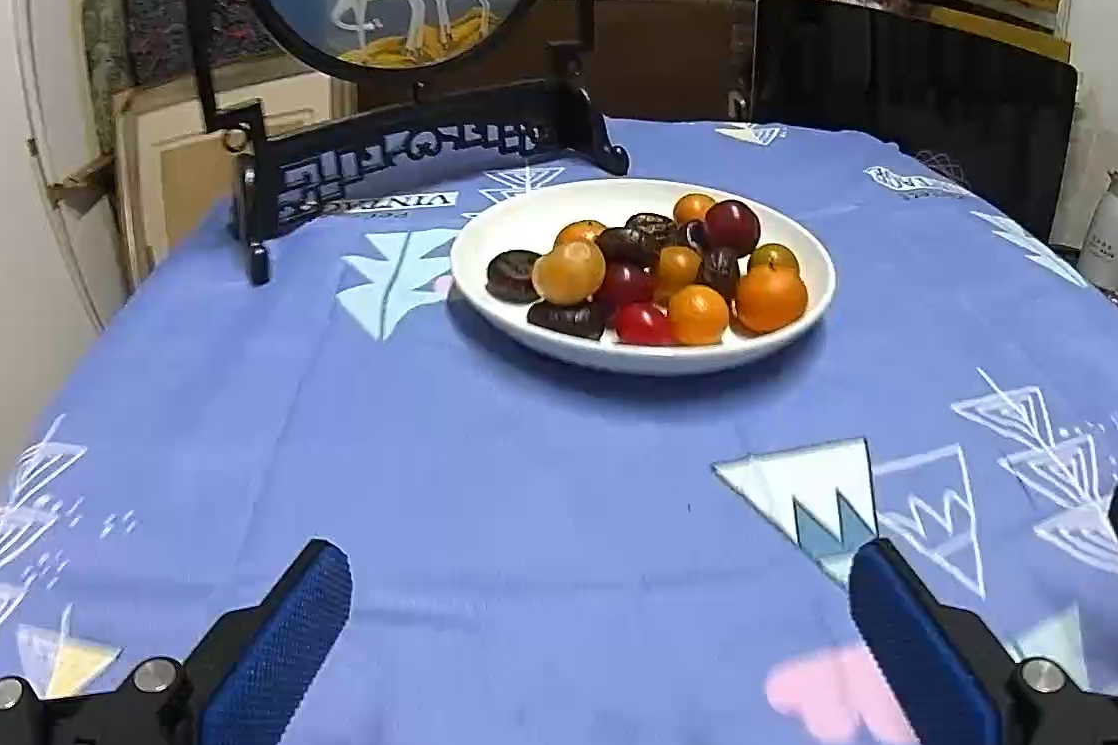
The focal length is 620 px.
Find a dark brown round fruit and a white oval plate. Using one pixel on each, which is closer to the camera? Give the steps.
Dark brown round fruit: at (509, 270), depth ≈ 38.7 cm
White oval plate: at (526, 221), depth ≈ 46.2 cm
Comparison: 38.7 < 46.2
Answer: dark brown round fruit
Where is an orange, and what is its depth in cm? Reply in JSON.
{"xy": [770, 298], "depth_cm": 35.0}
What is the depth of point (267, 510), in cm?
26.0
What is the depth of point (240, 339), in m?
0.375
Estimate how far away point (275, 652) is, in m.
0.079
